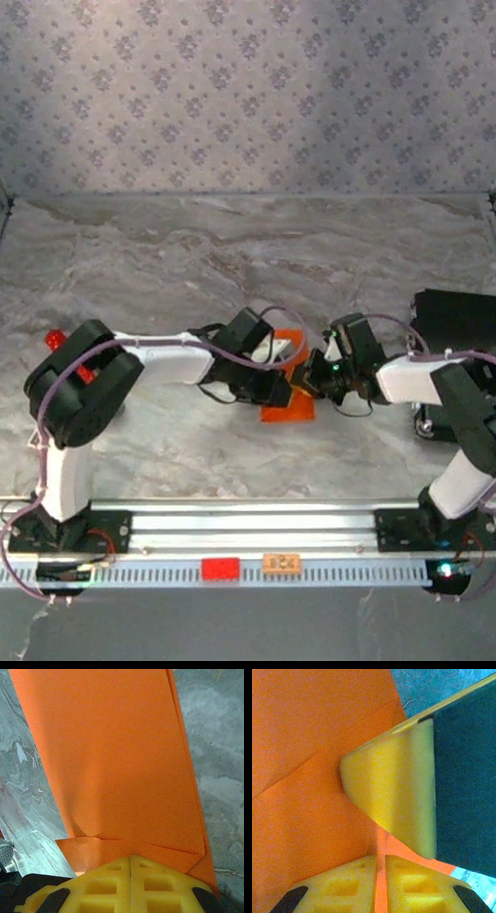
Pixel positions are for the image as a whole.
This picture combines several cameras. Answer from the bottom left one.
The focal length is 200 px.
The orange paper at (117, 761) sits 3.2 in from the camera.
The spot at (29, 882) sits 4.4 in from the camera.
The spot at (72, 893) sits 2.4 in from the camera.
